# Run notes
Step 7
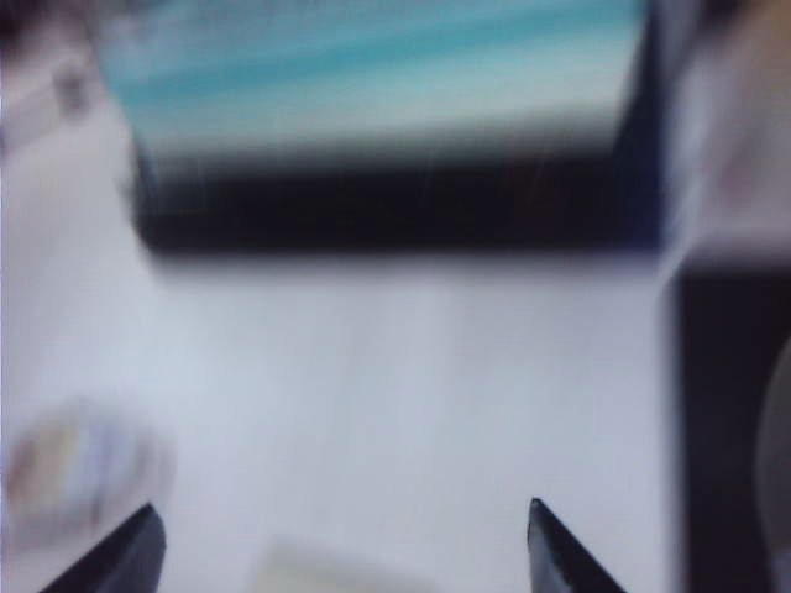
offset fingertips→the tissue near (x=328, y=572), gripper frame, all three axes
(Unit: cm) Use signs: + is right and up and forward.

[-2.3, -13.8, 7.6]

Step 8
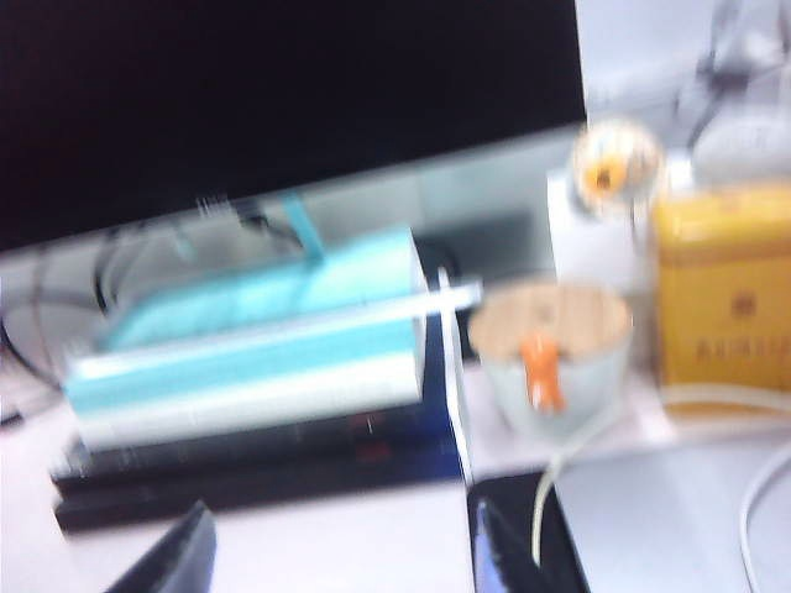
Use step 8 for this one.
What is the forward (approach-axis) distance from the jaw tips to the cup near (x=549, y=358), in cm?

20.0

